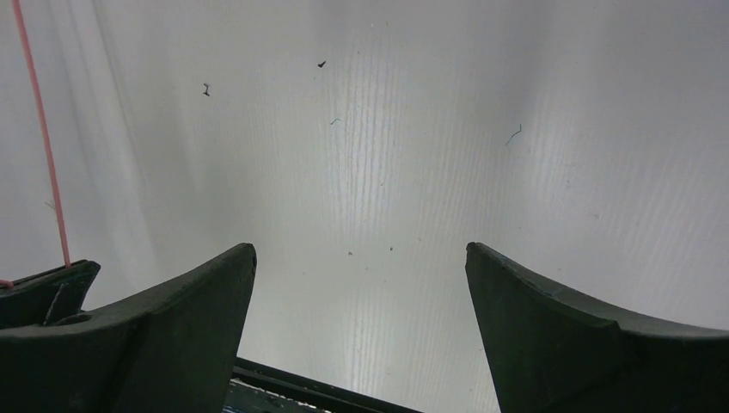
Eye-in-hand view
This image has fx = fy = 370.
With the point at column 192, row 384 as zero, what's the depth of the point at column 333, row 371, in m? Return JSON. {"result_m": 0.32}
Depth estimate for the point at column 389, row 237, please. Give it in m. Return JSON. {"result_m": 0.33}
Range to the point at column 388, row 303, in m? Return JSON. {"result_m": 0.35}
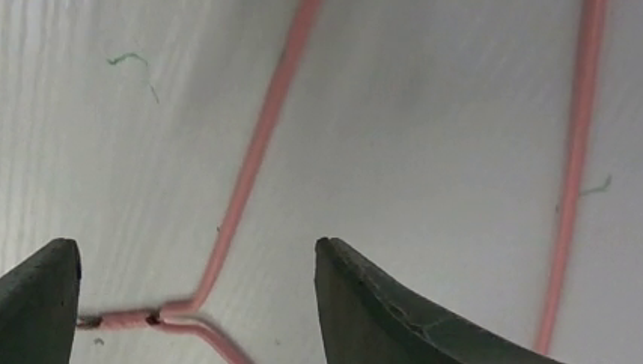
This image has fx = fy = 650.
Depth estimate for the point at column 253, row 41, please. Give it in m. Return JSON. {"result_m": 0.17}
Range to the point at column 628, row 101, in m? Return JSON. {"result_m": 0.18}
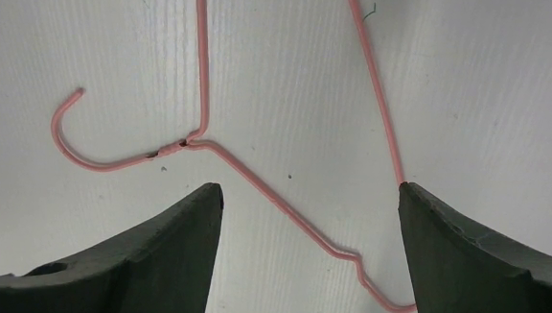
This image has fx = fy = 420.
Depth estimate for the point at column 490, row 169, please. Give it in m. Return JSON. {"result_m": 0.26}
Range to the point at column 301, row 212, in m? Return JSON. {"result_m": 0.30}
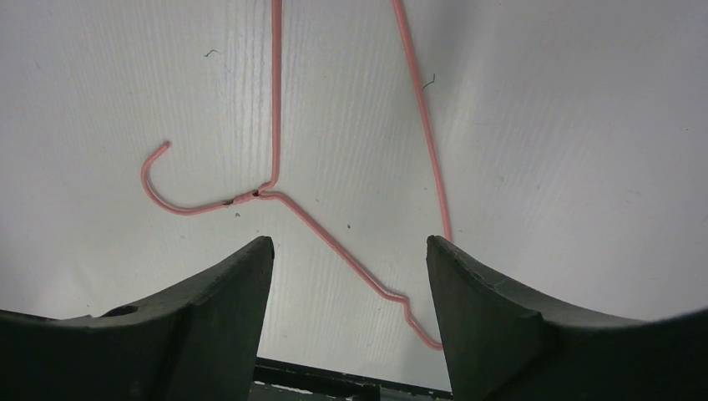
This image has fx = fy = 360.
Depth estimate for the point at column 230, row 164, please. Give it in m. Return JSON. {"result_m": 0.27}
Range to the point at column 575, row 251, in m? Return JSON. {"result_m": 0.27}
